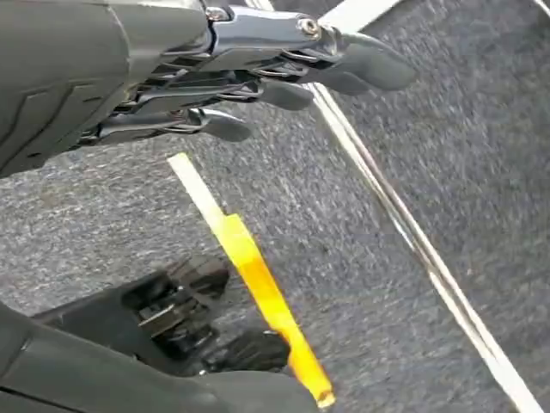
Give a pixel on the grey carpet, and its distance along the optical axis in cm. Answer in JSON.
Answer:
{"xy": [533, 189], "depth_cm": 51.9}

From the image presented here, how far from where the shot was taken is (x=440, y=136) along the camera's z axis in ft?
1.737

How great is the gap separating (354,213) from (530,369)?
13.08 inches

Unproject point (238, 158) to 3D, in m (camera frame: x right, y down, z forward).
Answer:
(-0.051, -0.068, 0.538)

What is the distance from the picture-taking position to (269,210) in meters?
0.532

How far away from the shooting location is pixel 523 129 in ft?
1.722

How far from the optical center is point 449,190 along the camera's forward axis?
0.524 metres

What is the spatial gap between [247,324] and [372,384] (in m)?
0.193

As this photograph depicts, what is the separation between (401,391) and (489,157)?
0.357m

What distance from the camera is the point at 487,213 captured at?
52.0 cm

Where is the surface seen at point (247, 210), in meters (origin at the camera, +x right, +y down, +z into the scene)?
(-0.039, 0.006, 0.533)

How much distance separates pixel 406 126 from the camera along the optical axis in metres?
0.532

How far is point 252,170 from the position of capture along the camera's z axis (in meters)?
0.536

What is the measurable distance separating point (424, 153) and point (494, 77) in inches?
6.16

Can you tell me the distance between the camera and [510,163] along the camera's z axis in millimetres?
523
